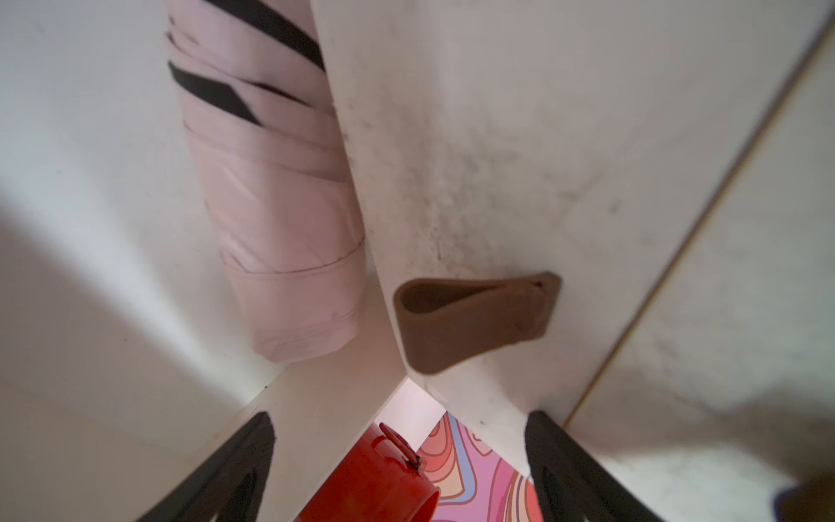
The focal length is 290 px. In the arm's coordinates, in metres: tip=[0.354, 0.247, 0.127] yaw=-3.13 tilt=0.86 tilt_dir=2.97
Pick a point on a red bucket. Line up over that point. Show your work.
Red bucket: pixel (378, 488)
Spot straight below the gripper: (247, 276)
Offset right in the picture ≈ 0.007 m
Offset up in the picture ≈ -0.105 m
Picture right, in the arm's axes = (cos(yaw), sin(yaw)) = (cos(-3.13), sin(-3.13)) = (-1.000, -0.012)
Picture up, in the arm's axes = (-sin(yaw), cos(yaw)) = (0.012, -1.000)
Move = offset right × picture right + offset up × picture up = 0.007 × (-1.000, -0.012) + (-0.105) × (0.012, -1.000) = (-0.008, 0.105) m
Target = tip + move = (0.354, 0.247) + (-0.008, 0.105) = (0.346, 0.352) m
Distance to move = √((-0.008)² + 0.105²) = 0.105 m
Lined up to begin with (within 0.02 m)? 0.105 ≥ 0.02, so no
